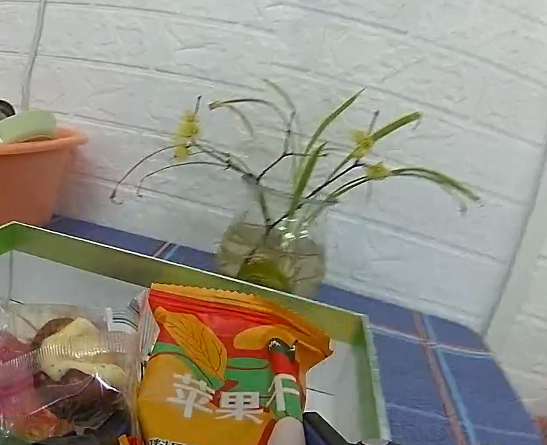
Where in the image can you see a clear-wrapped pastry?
(63, 370)

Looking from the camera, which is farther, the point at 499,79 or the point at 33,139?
the point at 499,79

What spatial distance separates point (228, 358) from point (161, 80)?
514mm

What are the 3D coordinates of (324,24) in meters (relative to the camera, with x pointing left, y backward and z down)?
(-0.063, -0.559, -0.235)

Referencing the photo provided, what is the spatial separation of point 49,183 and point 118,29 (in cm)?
22.1

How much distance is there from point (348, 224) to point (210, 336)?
0.469 meters

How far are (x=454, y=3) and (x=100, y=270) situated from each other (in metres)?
0.492

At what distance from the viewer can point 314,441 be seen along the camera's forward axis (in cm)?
11.7

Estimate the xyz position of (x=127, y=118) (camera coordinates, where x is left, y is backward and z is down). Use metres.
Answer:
(0.182, -0.607, -0.136)

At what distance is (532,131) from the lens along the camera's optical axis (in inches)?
21.72

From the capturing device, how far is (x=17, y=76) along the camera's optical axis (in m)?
0.610

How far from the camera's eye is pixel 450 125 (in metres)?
0.564

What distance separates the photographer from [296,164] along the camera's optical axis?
49.8 cm

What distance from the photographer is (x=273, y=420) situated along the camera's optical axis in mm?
128

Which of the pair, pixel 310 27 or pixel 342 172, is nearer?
pixel 342 172

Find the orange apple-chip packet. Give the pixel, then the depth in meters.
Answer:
[232,397], 0.134 meters

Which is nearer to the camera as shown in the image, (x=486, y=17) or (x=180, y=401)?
(x=180, y=401)

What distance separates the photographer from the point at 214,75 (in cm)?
58.5

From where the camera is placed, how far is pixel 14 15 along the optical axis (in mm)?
591
